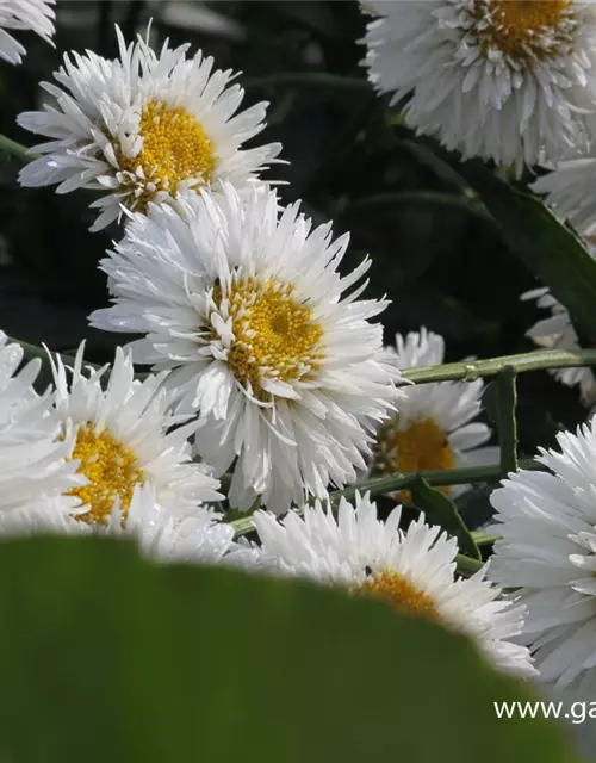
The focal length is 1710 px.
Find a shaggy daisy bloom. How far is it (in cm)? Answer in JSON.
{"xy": [255, 340], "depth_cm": 38.4}
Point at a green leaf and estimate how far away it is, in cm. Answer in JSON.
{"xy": [444, 515], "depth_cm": 39.4}
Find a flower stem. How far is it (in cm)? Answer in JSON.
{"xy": [405, 483], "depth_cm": 40.0}
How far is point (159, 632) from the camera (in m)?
0.221
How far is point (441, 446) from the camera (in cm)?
52.0
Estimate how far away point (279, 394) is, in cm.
37.4
